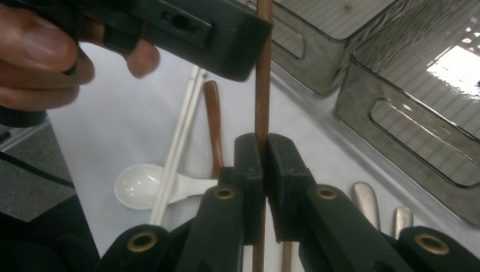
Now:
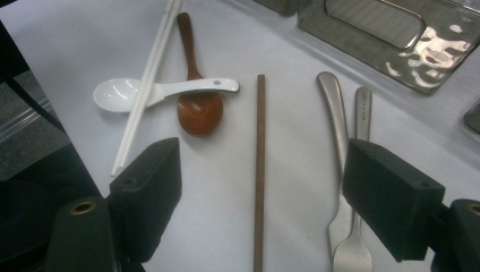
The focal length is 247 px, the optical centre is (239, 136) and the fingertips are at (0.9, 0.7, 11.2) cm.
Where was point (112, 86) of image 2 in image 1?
[134, 177]
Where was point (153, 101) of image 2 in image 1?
[175, 198]
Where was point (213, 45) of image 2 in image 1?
[241, 126]
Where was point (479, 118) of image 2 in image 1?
out of view
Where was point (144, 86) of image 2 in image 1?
[167, 176]
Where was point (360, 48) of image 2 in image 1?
[402, 153]
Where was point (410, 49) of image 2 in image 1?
[469, 188]
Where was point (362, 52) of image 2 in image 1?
[405, 160]
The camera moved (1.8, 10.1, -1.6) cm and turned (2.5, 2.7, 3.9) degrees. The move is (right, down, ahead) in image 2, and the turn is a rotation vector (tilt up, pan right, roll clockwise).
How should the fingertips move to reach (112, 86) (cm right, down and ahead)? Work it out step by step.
Same point in image 1: (134, 177)
Lens distortion: small
With the camera's turn undone = (134, 177) rotated by (-2.5, -2.7, -3.9) degrees = (122, 197)
Disparity in y = 197 - 86 = 111 px
Pixels from centre = 197 - 136 = 61 px
Depth = (focal length * move down - pixels from centre * move ahead) / disparity = (247 * 10.1 - 61 * (-1.6)) / 111 = (2494.7 - (-97.6)) / 111 = 2592.3 / 111 = 23.4 cm
Right of the camera = (x - centre x) * depth / focal length = (112 - 239) * 23.4 / 247 = -12.0 cm
Down from the camera = (y - centre y) * depth / focal length = (86 - 136) * 23.4 / 247 = -4.7 cm
Offset = (right, down, depth) - fingertips = (-12.0, -4.7, 23.4) - (0.9, 0.7, 11.2) = (-12.9, -5.4, 12.2) cm
If I closed now, would that point be between the fingertips? no
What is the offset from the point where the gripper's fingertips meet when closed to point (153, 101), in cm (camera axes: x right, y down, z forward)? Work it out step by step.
Same point in image 1: (175, 198)
Lens distortion: small
With the camera's turn undone = (175, 198) rotated by (-2.5, -2.7, -3.9) degrees = (166, 215)
Disparity in y = 215 - 101 = 114 px
Pixels from centre = 215 - 136 = 79 px
Depth = (focal length * move down - pixels from centre * move ahead) / disparity = (247 * 10.1 - 79 * (-1.6)) / 114 = (2494.7 - (-126.4)) / 114 = 2621.1 / 114 = 23.0 cm
Right of the camera = (x - centre x) * depth / focal length = (153 - 239) * 23.0 / 247 = -8.0 cm
Down from the camera = (y - centre y) * depth / focal length = (101 - 136) * 23.0 / 247 = -3.3 cm
Offset = (right, down, depth) - fingertips = (-8.0, -3.3, 23.0) - (0.9, 0.7, 11.2) = (-8.9, -4.0, 11.8) cm
If I closed now, would that point be between the fingertips? no
